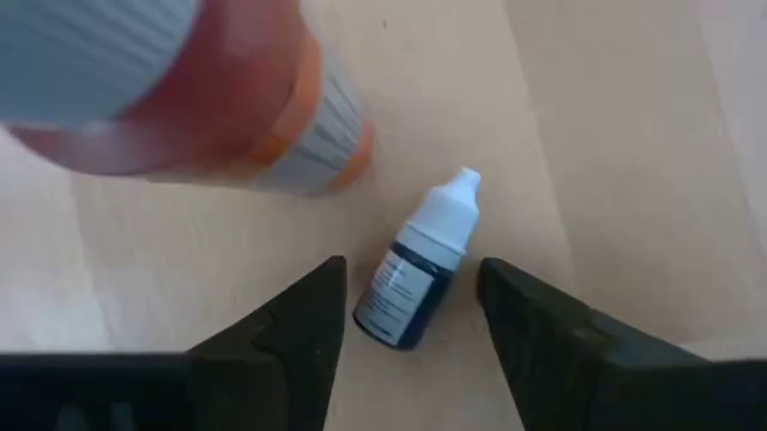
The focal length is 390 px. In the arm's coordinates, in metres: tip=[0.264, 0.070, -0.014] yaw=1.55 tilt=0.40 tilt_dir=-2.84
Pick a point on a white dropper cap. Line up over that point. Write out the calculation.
White dropper cap: pixel (447, 216)
Going straight down, the gripper lands at: (421, 280)
Error right in the image ≈ 0.007 m
Error up in the image ≈ 0.018 m
Image right, in the arm's axes = (cos(yaw), sin(yaw)) = (cos(1.55), sin(1.55)) = (0.021, 1.000)
Image up, in the arm's axes = (-sin(yaw), cos(yaw)) = (-1.000, 0.021)
Move = error right × image right + error up × image up = 0.007 × (0.021, 1.000) + 0.018 × (-1.000, 0.021) = (-0.018, 0.007) m
Target = tip + move = (0.264, 0.070) + (-0.018, 0.007) = (0.246, 0.077) m
Distance to move = √((-0.018)² + 0.007²) = 0.019 m
Lined up before moving (within 0.02 m)? 0.019 < 0.02, so yes
